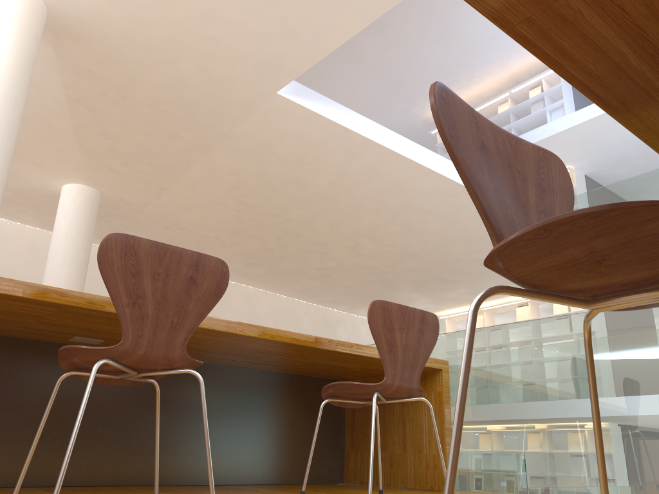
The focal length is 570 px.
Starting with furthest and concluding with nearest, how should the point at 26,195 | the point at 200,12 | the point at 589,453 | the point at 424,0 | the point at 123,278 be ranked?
the point at 424,0
the point at 26,195
the point at 200,12
the point at 589,453
the point at 123,278

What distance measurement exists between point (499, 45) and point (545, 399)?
894cm

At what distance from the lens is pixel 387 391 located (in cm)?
209

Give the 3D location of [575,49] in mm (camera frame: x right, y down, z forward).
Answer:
(264, -212, 612)

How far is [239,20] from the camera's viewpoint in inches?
167

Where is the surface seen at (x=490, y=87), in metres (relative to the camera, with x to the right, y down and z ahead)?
(3.21, -3.20, 11.41)

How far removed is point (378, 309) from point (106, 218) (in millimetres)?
6159

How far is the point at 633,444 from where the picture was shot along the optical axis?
2.24m

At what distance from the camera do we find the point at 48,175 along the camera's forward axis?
6.38 metres

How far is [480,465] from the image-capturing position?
8.77 ft

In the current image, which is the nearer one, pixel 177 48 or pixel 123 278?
pixel 123 278

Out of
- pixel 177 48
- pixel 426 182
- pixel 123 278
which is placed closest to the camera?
pixel 123 278

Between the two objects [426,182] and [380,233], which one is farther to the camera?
[380,233]

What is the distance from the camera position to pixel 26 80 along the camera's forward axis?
381 centimetres

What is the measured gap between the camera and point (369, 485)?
6.10 feet

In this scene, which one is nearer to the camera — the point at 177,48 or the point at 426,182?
the point at 177,48

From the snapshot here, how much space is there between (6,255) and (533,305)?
8.03 m

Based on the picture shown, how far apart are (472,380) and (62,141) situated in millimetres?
4766

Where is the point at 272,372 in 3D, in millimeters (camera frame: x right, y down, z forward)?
(-303, 666, 3036)

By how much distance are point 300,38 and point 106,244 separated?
336 centimetres

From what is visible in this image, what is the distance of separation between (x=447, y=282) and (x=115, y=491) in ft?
24.4

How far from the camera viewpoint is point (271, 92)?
5032 millimetres

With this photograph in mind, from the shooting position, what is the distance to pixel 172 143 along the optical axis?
5758 mm
